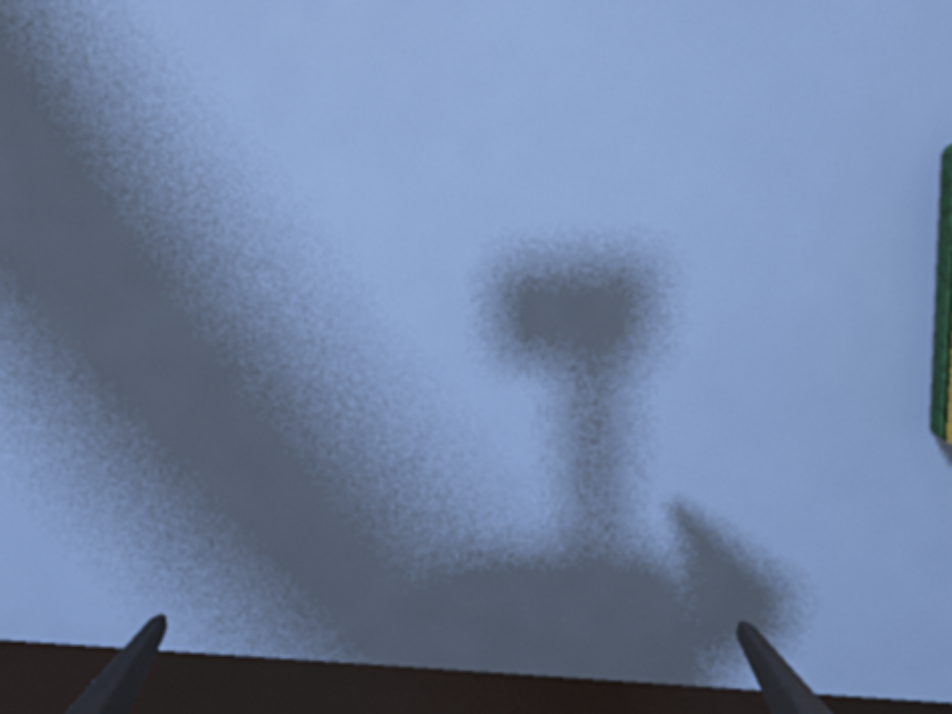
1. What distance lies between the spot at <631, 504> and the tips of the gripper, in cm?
11.2 cm
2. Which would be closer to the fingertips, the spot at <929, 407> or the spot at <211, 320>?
the spot at <211, 320>
